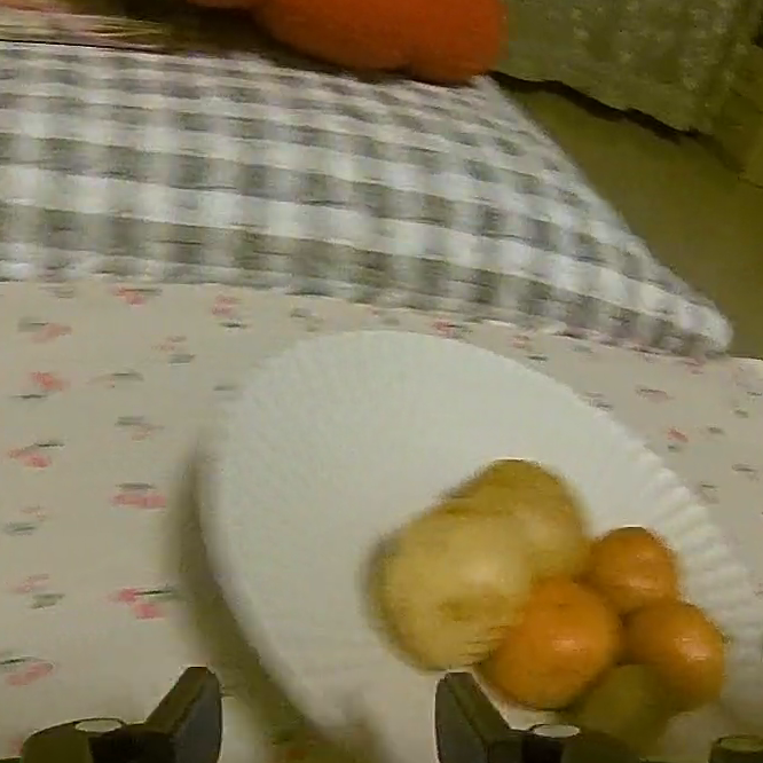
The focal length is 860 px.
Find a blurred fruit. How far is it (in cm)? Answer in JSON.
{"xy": [543, 600], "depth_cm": 25.0}
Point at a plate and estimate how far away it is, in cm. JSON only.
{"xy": [343, 446], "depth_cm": 28.9}
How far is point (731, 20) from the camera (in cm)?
181.3
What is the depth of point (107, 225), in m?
0.355
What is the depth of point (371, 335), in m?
0.310
